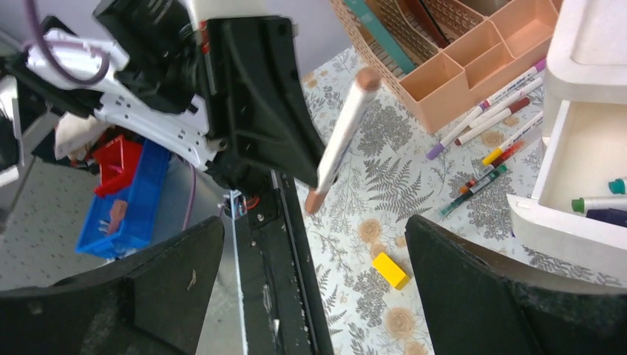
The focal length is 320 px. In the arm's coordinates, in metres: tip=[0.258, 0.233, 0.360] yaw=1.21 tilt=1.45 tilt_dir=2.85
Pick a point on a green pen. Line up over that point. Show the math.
Green pen: pixel (447, 208)
Where the gripper would land: (454, 322)
Error right in the picture ≈ 0.025 m, after correcting for the viewing angle (in raw pixels, the point is left of the landing spot)
Error up in the picture ≈ 0.155 m
Picture right, in the arm's axes = (cos(yaw), sin(yaw)) = (cos(1.21), sin(1.21)) = (0.353, 0.936)
Picture up, in the arm's axes = (-sin(yaw), cos(yaw)) = (-0.936, 0.353)
Move = error right × picture right + error up × picture up = 0.025 × (0.353, 0.936) + 0.155 × (-0.936, 0.353) = (-0.136, 0.078) m
Goal = tip + move = (0.258, 0.233) + (-0.136, 0.078) = (0.122, 0.311) m
Distance to move = √((-0.136)² + 0.078²) = 0.157 m
Already lined up (within 0.02 m)? 0.157 ≥ 0.02, so no
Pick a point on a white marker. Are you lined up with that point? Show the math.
White marker: pixel (367, 84)
Where the gripper would land: (454, 322)
Error right in the picture ≈ 0.039 m, after correcting for the viewing angle (in raw pixels, the point is left of the landing spot)
Error up in the picture ≈ 0.052 m
Picture right, in the arm's axes = (cos(yaw), sin(yaw)) = (cos(1.21), sin(1.21)) = (0.353, 0.936)
Picture up, in the arm's axes = (-sin(yaw), cos(yaw)) = (-0.936, 0.353)
Move = error right × picture right + error up × picture up = 0.039 × (0.353, 0.936) + 0.052 × (-0.936, 0.353) = (-0.035, 0.055) m
Goal = tip + move = (0.258, 0.233) + (-0.035, 0.055) = (0.223, 0.288) m
Distance to move = √((-0.035)² + 0.055²) = 0.065 m
Lined up (within 0.02 m)? 0.065 ≥ 0.02, so no
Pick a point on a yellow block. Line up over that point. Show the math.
Yellow block: pixel (384, 264)
Where the gripper would land: (454, 322)
Error right in the picture ≈ -0.076 m
Error up in the picture ≈ 0.082 m
Picture right, in the arm's axes = (cos(yaw), sin(yaw)) = (cos(1.21), sin(1.21)) = (0.353, 0.936)
Picture up, in the arm's axes = (-sin(yaw), cos(yaw)) = (-0.936, 0.353)
Move = error right × picture right + error up × picture up = -0.076 × (0.353, 0.936) + 0.082 × (-0.936, 0.353) = (-0.104, -0.042) m
Goal = tip + move = (0.258, 0.233) + (-0.104, -0.042) = (0.154, 0.191) m
Distance to move = √((-0.104)² + (-0.042)²) = 0.112 m
Already lined up (within 0.02 m)? 0.112 ≥ 0.02, so no
